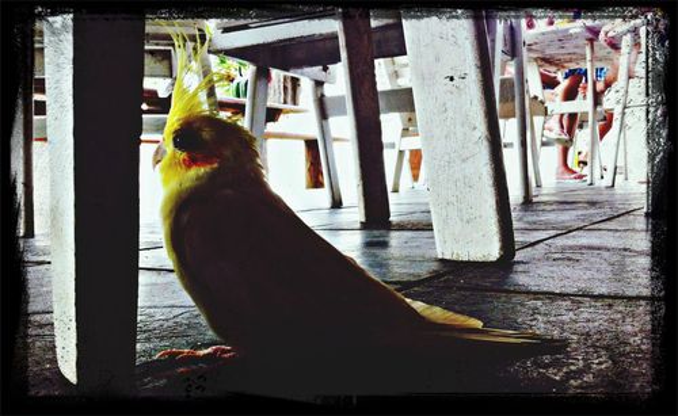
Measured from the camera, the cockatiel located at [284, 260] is 53.9 centimetres away.
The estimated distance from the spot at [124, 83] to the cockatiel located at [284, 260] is 13.6 centimetres.
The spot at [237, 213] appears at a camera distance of 53.7 centimetres.
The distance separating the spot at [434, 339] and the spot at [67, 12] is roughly 28.4 centimetres.
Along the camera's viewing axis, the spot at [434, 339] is 55.2 centimetres out.
